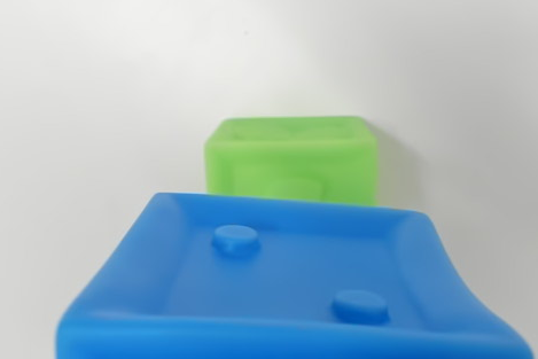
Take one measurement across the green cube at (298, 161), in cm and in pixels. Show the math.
Physical size ≈ 5.4 cm
Edges: (207, 161), (376, 161)
Apparent size = 376 - 207 = 169 px
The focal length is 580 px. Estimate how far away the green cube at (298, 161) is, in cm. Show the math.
Depth = focal length * physical size / apparent size = 580 * 5.4 / 169 = 18.5 cm
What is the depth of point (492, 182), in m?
0.236
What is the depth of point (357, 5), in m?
0.217
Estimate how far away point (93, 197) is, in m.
0.239
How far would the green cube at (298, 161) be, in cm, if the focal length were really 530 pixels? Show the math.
Depth = focal length * physical size / apparent size = 530 * 5.4 / 169 = 16.9 cm
